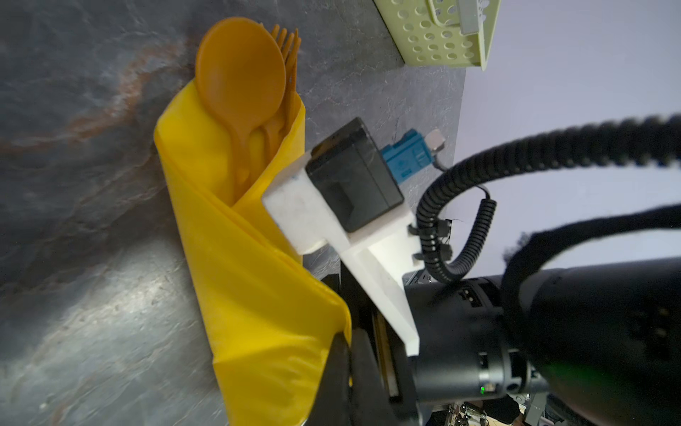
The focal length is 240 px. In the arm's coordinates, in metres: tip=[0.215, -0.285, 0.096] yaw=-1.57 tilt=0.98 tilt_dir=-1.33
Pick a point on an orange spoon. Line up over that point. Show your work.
Orange spoon: pixel (239, 61)
Spot straight below the gripper: (319, 335)
Gap right in the image ≈ 0.012 m (measured in the arm's xy plane; from this camera angle, the point appears left of the landing spot)
Gap up in the image ≈ 0.107 m
Image right, in the arm's axes = (cos(yaw), sin(yaw)) = (cos(-1.57), sin(-1.57)) = (0.001, -1.000)
Image up, in the arm's axes = (-sin(yaw), cos(yaw)) = (1.000, 0.001)
Move = gap right × image right + gap up × image up = 0.012 × (0.001, -1.000) + 0.107 × (1.000, 0.001) = (0.107, -0.012) m
Target = tip + move = (0.215, -0.285) + (0.107, -0.012) = (0.322, -0.297) m
Length of the move = √(0.107² + (-0.012)²) = 0.108 m
Already lined up (within 0.02 m)? 0.108 ≥ 0.02, so no
